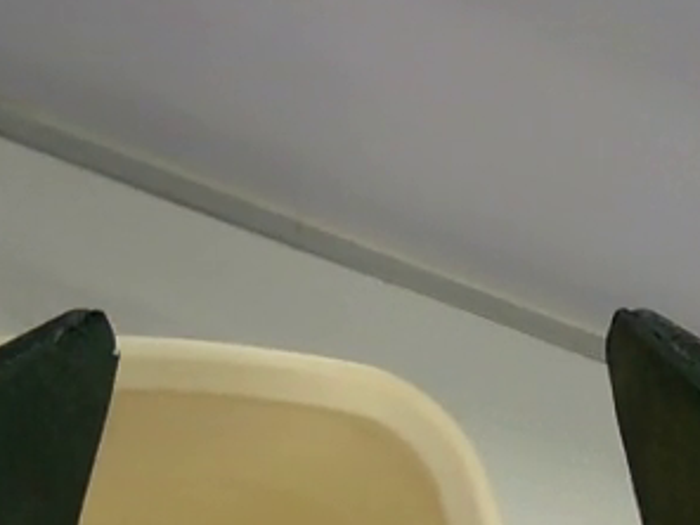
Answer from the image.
Between pixel (580, 415) and pixel (415, 17), the greater distance from the camera belongs to pixel (580, 415).
Of pixel (601, 426) and pixel (485, 29), the more remote from the camera is pixel (601, 426).
The distance from the camera to pixel (689, 270) is 66 cm.
